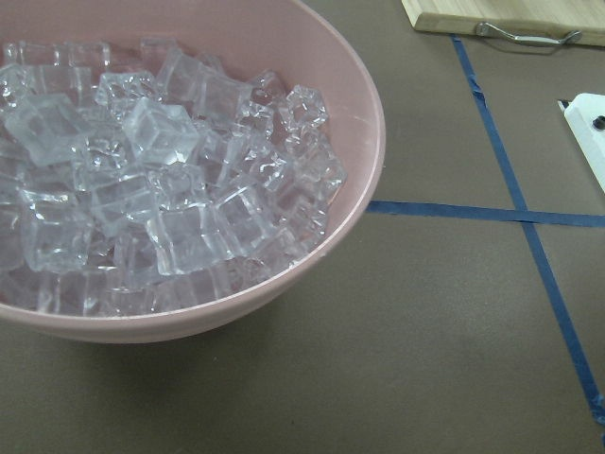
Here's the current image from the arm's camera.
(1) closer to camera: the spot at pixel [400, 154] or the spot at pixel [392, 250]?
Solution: the spot at pixel [392, 250]
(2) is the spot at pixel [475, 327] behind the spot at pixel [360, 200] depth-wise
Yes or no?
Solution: yes
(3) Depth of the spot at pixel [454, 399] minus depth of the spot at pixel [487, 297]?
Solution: -1.5 inches
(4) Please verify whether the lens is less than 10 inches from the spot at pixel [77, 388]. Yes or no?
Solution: yes
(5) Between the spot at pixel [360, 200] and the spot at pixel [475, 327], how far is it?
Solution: 5.5 inches
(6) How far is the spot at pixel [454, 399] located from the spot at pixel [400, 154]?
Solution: 6.7 inches
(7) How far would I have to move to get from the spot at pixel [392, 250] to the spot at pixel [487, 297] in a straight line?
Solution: 2.5 inches
